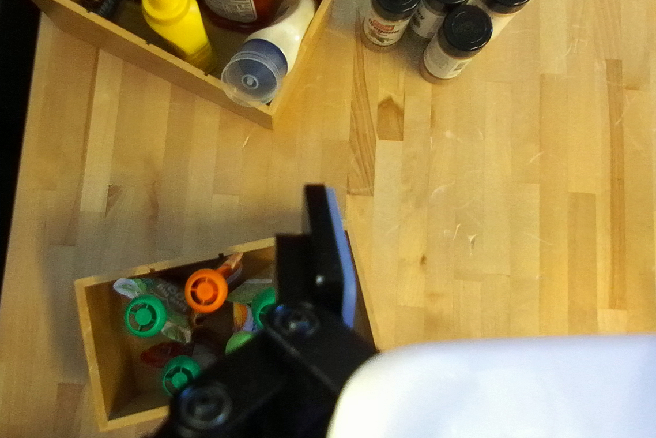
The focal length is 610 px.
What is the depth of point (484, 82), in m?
0.65
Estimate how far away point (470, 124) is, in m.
0.64
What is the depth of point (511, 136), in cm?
63.4
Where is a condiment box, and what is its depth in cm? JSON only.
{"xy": [123, 36], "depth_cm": 57.2}
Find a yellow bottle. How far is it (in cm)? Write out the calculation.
Pixel: (172, 14)
Edges: (165, 38), (199, 10)
Size in pixels = sqrt((199 - 165)^2 + (38 - 10)^2) = 44 px
Physical size: about 3.9 cm
Depth = focal length * physical size / size in pixels = 610 * 3.9 / 44 = 54.1 cm
